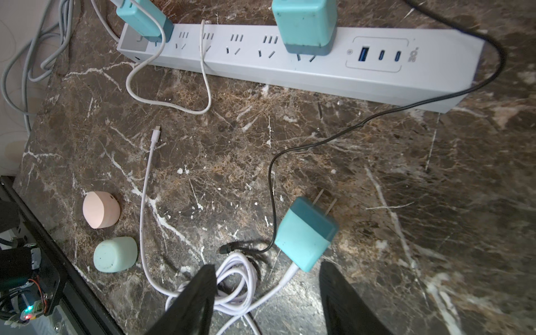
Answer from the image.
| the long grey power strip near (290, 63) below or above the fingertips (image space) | Above |
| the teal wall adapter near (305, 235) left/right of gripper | Right |
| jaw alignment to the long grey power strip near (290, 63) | Right by 0.020 m; up by 0.090 m |
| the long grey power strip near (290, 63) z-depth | 0.174 m |
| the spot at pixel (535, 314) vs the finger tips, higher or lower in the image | Lower |
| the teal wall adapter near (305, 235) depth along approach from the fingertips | 0.051 m |
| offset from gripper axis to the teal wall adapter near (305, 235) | Right by 0.030 m; down by 0.027 m |
